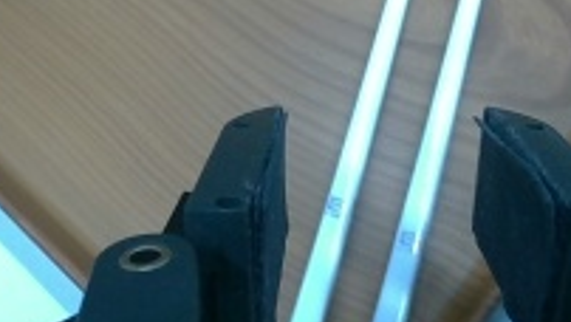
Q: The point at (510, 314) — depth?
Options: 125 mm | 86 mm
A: 86 mm
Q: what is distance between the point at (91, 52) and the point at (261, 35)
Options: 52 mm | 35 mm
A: 52 mm
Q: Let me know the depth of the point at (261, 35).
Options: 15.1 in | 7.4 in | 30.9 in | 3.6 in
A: 7.4 in
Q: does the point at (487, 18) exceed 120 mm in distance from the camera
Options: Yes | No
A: Yes
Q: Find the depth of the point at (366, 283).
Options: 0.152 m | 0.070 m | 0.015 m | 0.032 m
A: 0.152 m
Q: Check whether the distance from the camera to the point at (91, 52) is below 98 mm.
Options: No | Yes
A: No
